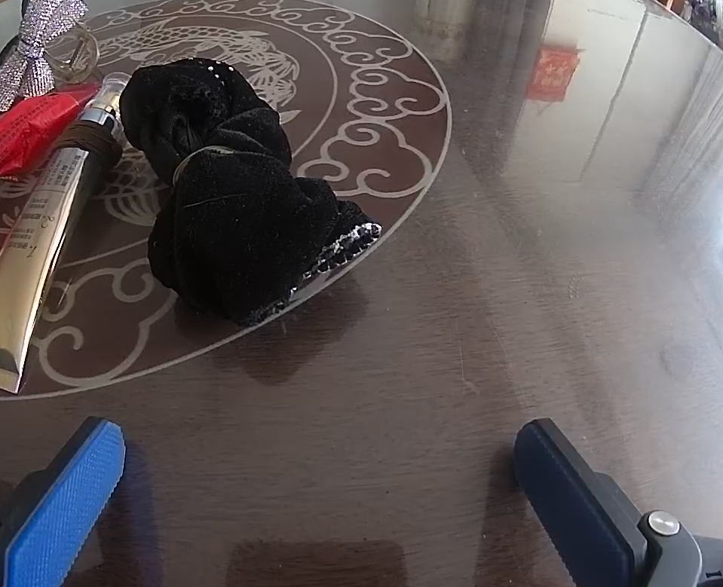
Taking depth into account, pixel (x=300, y=389) and pixel (x=247, y=521) are 3.8cm apart.
The camera is separated from pixel (x=329, y=175) by 17.1cm.
The 3D distance between pixel (x=16, y=414) and pixel (x=329, y=175) comes to 13.7cm.
Relative to the camera, pixel (x=300, y=389) is deeper than pixel (x=247, y=521) by 2.2cm.
Pixel (x=290, y=541) lies at roughly 9.9cm from the camera.
The distance between the lens and pixel (x=16, y=414) is 10.6cm.
